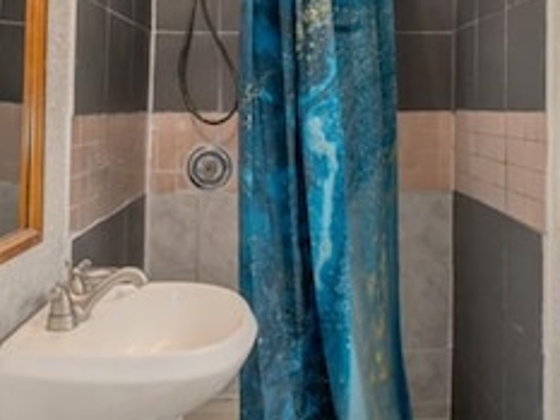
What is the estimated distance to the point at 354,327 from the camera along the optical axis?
1760 millimetres

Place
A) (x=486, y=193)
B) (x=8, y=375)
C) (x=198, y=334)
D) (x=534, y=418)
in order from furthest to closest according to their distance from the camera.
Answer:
(x=486, y=193), (x=534, y=418), (x=198, y=334), (x=8, y=375)

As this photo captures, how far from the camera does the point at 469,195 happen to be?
2.10m

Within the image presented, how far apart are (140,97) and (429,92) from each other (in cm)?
111

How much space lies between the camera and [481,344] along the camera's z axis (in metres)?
2.00

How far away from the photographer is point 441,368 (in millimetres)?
2381

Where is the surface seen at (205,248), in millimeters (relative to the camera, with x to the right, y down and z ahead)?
(-279, 125, 2314)

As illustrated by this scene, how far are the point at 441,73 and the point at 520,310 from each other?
984 millimetres

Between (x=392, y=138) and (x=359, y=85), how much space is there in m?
0.24

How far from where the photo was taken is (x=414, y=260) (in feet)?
7.64

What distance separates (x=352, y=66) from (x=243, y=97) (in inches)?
17.2

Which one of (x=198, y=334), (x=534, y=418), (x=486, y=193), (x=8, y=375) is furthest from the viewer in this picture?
(x=486, y=193)

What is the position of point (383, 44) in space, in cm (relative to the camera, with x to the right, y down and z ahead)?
(37, -60, 195)

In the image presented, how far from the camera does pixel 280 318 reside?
1.68 m

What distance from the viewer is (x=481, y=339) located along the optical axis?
2.00 metres

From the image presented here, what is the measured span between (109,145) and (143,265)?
66cm

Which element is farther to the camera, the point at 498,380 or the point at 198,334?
the point at 498,380

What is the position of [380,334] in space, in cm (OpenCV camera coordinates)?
(34, 38, 194)

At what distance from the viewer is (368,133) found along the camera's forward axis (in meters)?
1.89

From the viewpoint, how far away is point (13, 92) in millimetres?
1133

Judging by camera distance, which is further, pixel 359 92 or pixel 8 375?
pixel 359 92

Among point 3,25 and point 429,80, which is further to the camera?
point 429,80

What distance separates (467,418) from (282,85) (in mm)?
1390
